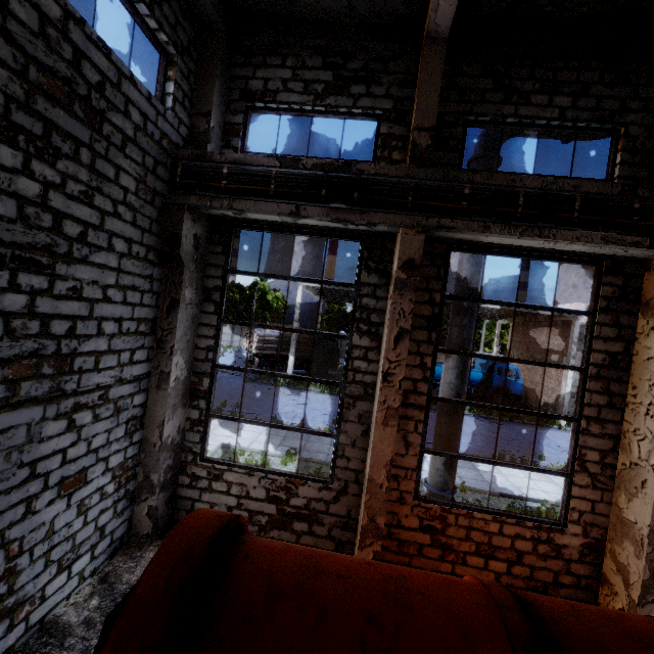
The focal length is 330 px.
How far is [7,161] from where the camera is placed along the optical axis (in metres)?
3.40

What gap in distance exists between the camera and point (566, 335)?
25.1m

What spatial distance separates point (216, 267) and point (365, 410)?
14.2 ft

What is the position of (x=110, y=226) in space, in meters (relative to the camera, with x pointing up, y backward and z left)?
(1.49, -4.84, 3.20)

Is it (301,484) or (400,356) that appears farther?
(301,484)

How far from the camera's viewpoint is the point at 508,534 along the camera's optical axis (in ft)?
20.7

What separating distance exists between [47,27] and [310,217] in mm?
3797

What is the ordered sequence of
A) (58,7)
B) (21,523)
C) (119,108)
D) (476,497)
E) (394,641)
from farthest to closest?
(476,497), (119,108), (21,523), (58,7), (394,641)

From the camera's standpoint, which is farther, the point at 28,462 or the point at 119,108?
the point at 119,108

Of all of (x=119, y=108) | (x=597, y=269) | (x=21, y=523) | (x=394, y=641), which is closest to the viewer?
(x=394, y=641)

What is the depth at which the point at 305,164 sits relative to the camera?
5754 millimetres

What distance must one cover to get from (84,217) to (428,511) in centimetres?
765

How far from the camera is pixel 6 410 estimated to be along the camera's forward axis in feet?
12.2

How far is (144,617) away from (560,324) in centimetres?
3091

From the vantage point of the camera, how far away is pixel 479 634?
2.87 meters

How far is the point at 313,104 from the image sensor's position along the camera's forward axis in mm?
6738

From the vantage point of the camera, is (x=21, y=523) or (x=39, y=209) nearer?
(x=39, y=209)

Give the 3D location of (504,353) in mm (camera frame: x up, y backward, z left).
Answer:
(-4064, -51000, -27652)

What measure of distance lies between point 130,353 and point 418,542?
6.52 meters

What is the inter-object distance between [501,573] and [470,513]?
1.27 m

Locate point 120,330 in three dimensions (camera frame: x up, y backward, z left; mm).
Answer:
(-58, -5301, 3354)

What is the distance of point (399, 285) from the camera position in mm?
5688

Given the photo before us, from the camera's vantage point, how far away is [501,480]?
40.8ft
